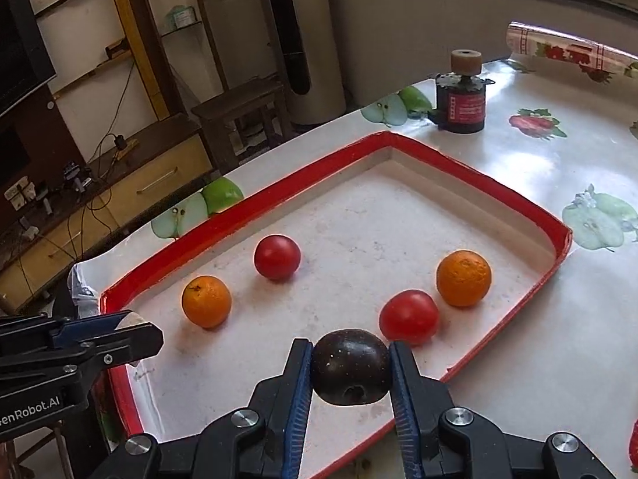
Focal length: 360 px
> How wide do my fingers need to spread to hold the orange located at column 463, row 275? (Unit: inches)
approx. 1.4 inches
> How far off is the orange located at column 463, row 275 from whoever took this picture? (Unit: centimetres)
approx. 20.4 centimetres
